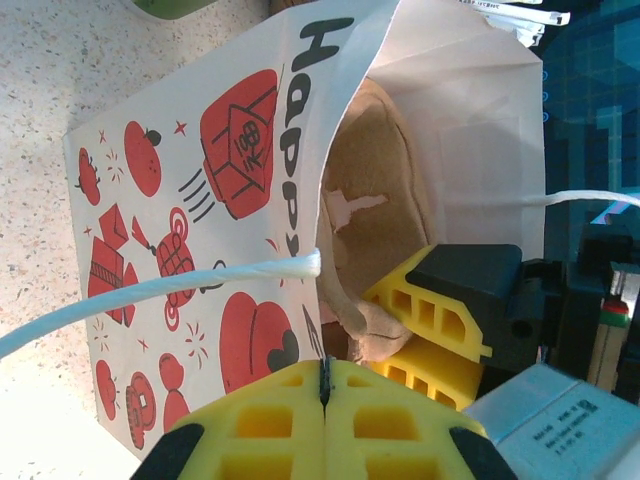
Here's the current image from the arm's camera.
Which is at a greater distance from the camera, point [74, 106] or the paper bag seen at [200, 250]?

Point [74, 106], I'd say.

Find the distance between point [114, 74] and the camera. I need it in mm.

Its depth is about 287 mm.

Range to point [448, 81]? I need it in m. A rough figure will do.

It's 0.18 m away.

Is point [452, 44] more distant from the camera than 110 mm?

yes

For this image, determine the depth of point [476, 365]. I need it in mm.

Somewhere near 152 mm.

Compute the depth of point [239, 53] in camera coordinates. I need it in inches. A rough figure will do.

5 in from the camera.

